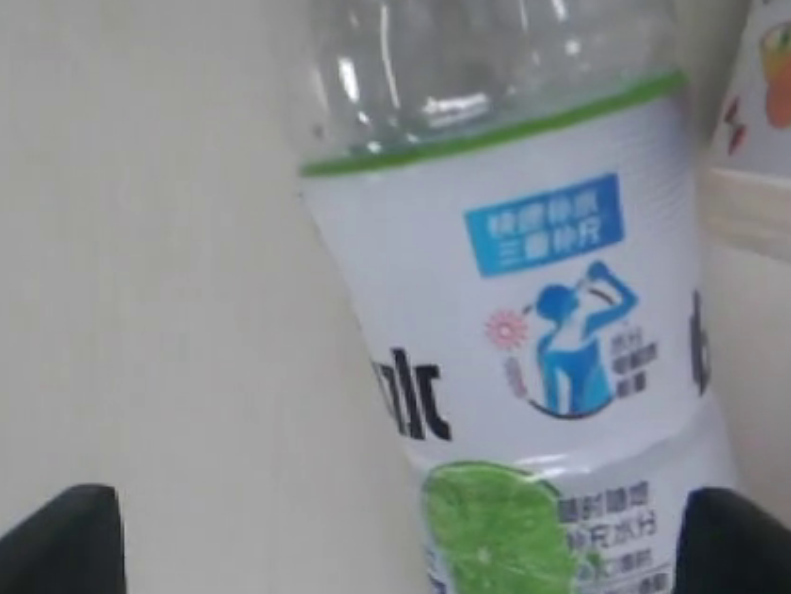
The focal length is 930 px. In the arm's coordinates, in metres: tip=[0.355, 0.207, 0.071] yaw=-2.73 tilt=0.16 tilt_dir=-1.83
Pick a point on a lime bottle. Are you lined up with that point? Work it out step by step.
Lime bottle: at (486, 100)
Going straight down, the gripper lands at: (358, 351)
Gap right in the picture ≈ 0.028 m
Gap up in the picture ≈ 0.055 m
Picture right, in the arm's axes = (cos(yaw), sin(yaw)) = (cos(-2.73), sin(-2.73)) = (-0.916, -0.400)
Picture up, in the arm's axes = (-sin(yaw), cos(yaw)) = (0.400, -0.916)
Move = gap right × picture right + gap up × picture up = 0.028 × (-0.916, -0.400) + 0.055 × (0.400, -0.916) = (-0.004, -0.062) m
Goal = tip + move = (0.355, 0.207) + (-0.004, -0.062) = (0.351, 0.145) m
Length of the move = √((-0.004)² + (-0.062)²) = 0.062 m
Lined up (within 0.02 m)? 0.062 ≥ 0.02, so no
